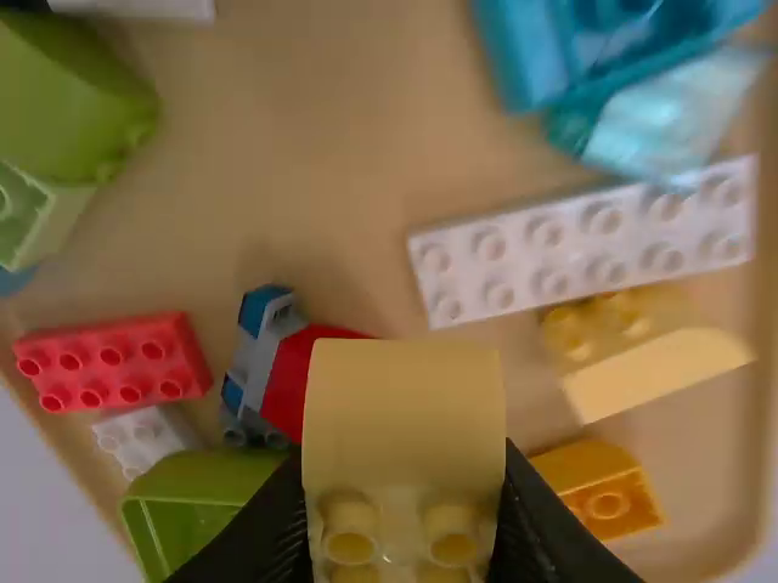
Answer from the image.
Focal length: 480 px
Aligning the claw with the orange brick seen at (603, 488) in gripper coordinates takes 74 millimeters to the right and 67 millimeters down.
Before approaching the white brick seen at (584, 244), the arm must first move 56 millimeters to the right and 23 millimeters up.
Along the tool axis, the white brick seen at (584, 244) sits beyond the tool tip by 68 millimeters.
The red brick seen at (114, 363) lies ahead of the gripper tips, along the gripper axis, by 74 millimeters.
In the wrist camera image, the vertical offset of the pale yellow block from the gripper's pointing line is 21 millimeters up.
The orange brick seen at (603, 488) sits 114 millimeters from the gripper's fingertips.
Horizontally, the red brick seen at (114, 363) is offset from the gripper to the left.
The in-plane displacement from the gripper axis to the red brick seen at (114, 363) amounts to 105 millimeters to the left and 26 millimeters down.
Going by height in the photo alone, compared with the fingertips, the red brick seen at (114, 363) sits higher.
